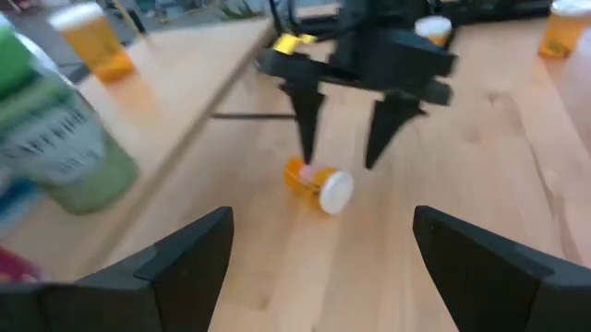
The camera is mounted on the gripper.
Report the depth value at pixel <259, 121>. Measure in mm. 459 millimetres
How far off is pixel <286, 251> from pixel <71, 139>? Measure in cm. 20.2 centimetres
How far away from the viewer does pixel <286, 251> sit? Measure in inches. 11.6 inches
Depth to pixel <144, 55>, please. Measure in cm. 34.0 centimetres
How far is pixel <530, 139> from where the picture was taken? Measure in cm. 32.6 centimetres
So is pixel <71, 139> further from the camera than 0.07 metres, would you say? Yep
